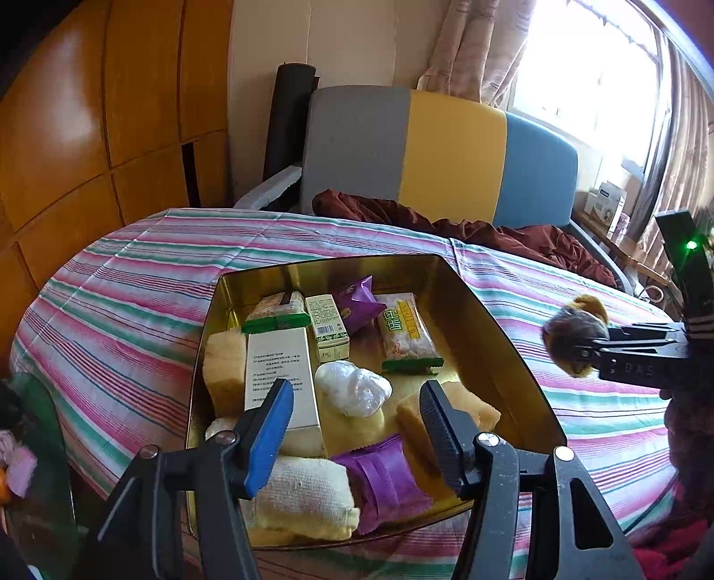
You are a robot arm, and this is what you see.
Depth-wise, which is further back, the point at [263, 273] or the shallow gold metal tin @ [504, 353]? The point at [263, 273].
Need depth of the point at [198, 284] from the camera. 13.9 inches.
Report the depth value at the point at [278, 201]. 37.2 inches.
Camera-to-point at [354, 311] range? 11.3 inches.
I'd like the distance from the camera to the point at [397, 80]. 33.9 inches.
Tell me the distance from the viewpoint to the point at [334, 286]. 13.4 inches.
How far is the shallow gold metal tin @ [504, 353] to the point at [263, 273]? 10.8 inches.
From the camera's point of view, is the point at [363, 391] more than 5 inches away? Yep.
